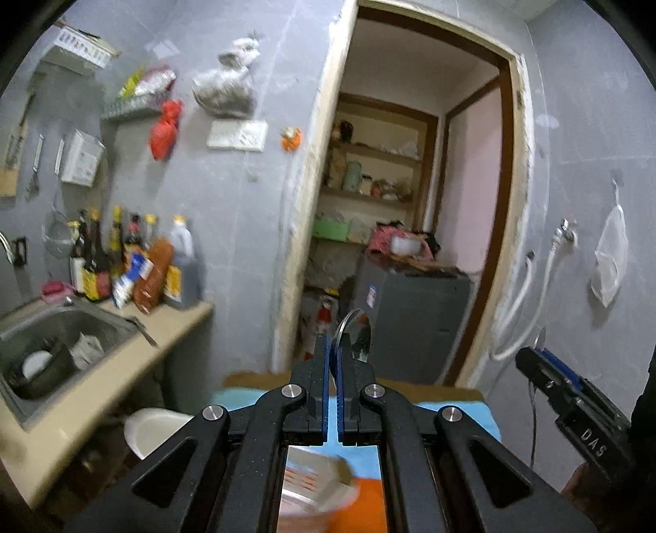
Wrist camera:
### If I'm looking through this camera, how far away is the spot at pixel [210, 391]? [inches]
~31.2 inches.

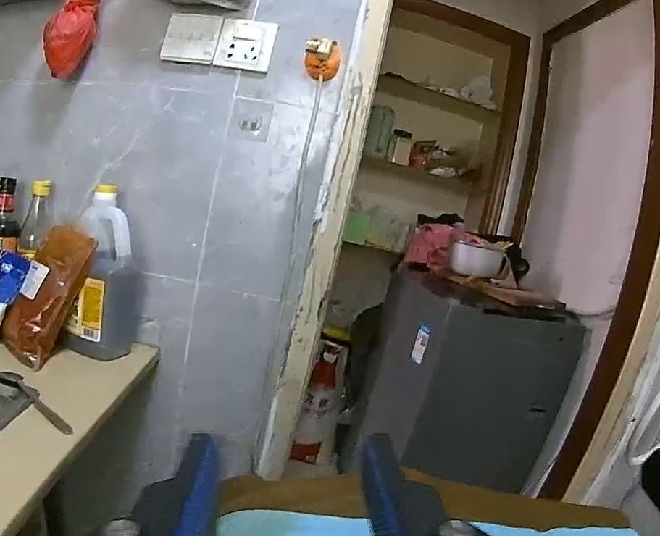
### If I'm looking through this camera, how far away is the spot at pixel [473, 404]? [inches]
~44.8 inches.

